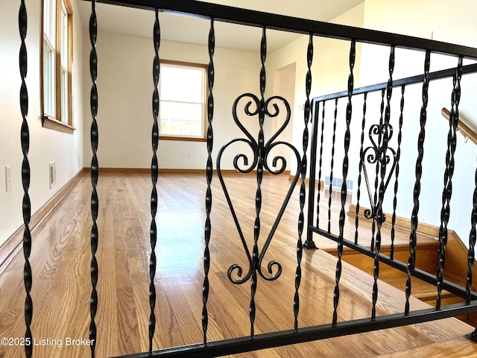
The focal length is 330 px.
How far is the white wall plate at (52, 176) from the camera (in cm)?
262.7
